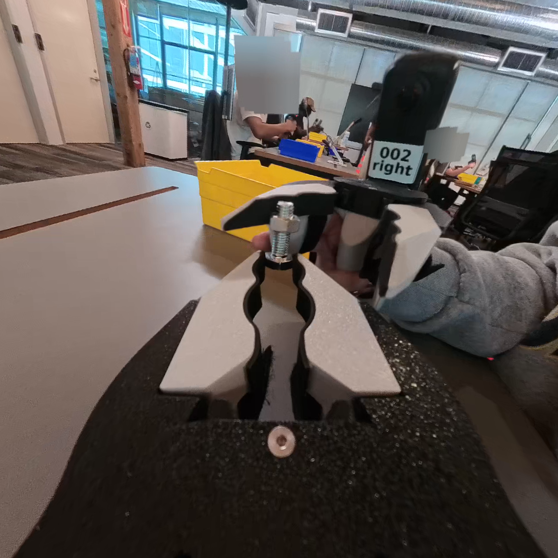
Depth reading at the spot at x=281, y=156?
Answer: Approximately 1625 mm.
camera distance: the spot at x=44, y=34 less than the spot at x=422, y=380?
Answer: no
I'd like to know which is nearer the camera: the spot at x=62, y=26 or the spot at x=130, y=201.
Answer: I'd say the spot at x=130, y=201.
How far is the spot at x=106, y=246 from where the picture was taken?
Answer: Roughly 307 mm.
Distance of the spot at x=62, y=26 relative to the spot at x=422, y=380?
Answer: 5340 mm or so.
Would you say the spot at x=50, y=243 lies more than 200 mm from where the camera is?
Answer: yes
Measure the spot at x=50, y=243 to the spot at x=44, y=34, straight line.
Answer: My estimate is 4778 mm.
